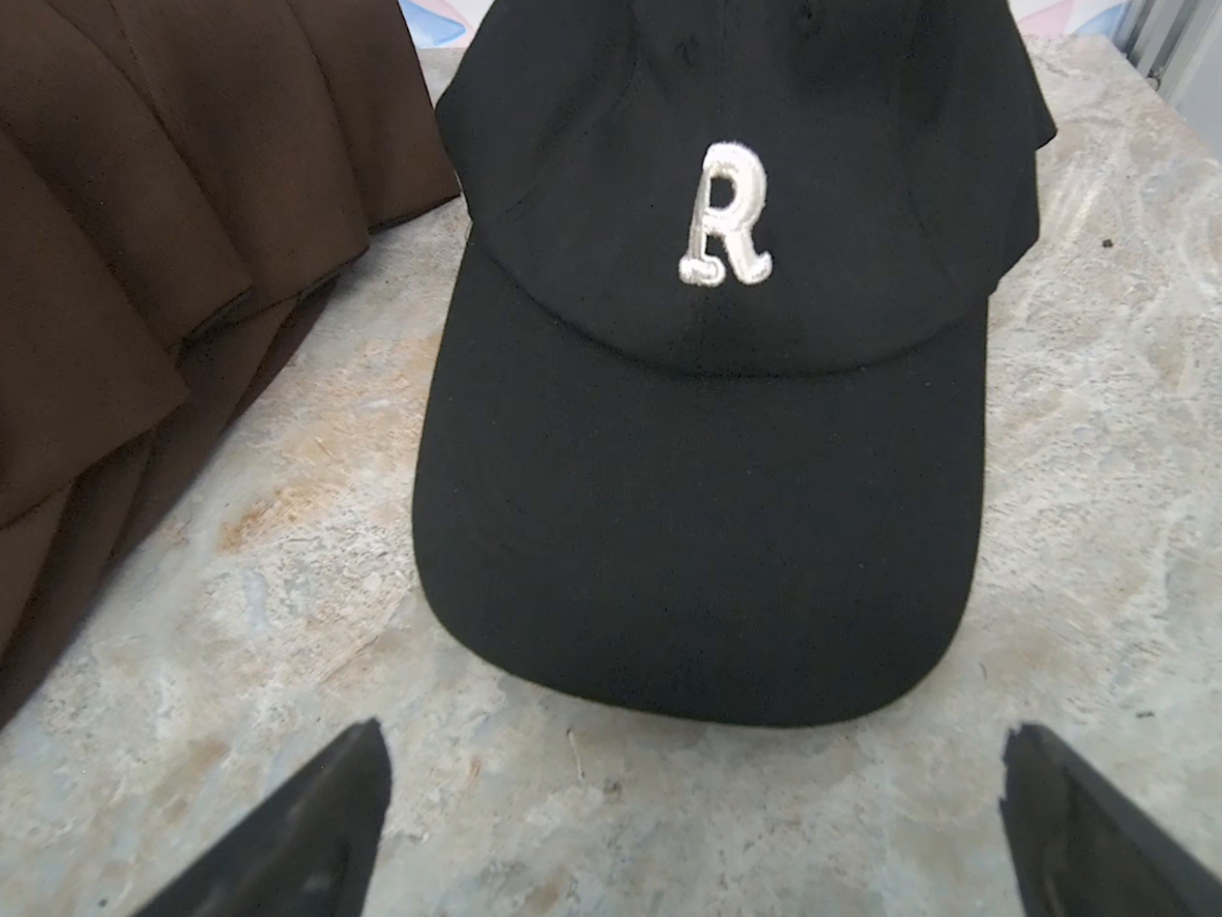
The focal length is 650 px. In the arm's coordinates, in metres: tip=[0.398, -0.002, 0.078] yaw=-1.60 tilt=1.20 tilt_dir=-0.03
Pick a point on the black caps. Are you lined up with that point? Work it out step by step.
Black caps: pixel (702, 414)
Spot straight below the gripper: (708, 851)
Error right in the picture ~ -0.003 m
Error up in the picture ~ 0.088 m
Picture right, in the arm's axes = (cos(yaw), sin(yaw)) = (cos(-1.60), sin(-1.60)) = (-0.029, -1.000)
Picture up, in the arm's axes = (-sin(yaw), cos(yaw)) = (1.000, -0.029)
Move = error right * picture right + error up * picture up = -0.003 * (-0.029, -1.000) + 0.088 * (1.000, -0.029) = (0.088, 0.000) m
Target = tip + move = (0.398, -0.002) + (0.088, 0.000) = (0.486, -0.002) m
Length of the move = sqrt(0.088**2 + 0.000**2) = 0.088 m
Lined up (within 0.02 m)? 0.088 >= 0.02, so no
